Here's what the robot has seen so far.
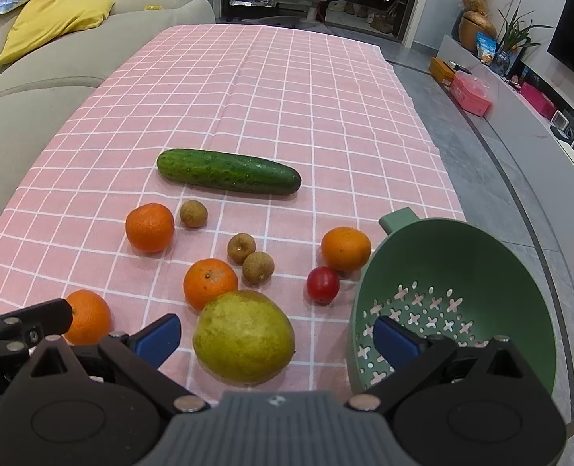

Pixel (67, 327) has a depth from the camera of 12.0 cm.
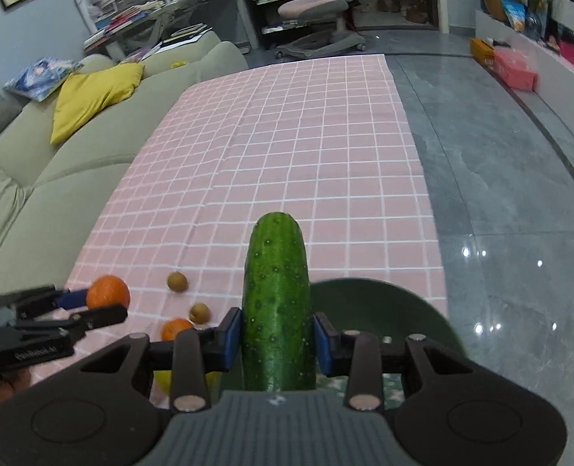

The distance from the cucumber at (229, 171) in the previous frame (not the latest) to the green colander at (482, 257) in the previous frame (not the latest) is 25.7 cm.
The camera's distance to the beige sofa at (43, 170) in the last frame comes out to 87.2 cm.
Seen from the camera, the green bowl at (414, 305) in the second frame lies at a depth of 22.9 cm.
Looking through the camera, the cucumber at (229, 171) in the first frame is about 29.0 cm away.
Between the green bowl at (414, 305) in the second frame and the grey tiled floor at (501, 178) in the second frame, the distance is 94.7 cm.
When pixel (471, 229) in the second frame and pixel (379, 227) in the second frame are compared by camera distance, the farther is pixel (471, 229) in the second frame.
